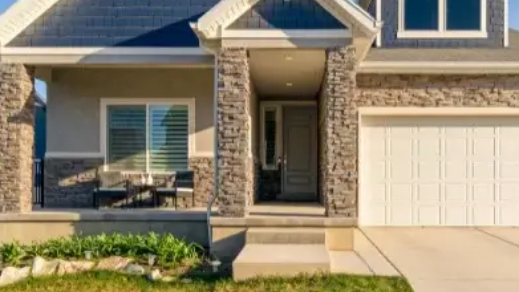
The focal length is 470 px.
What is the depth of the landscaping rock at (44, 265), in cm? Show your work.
Endpoints: (31, 266), (57, 266)
True size: about 34.4 cm
Apparent size = 57 - 31 = 26 px
Depth = focal length * true size / apparent size = 470 * 34.4 / 26 = 621.8 cm
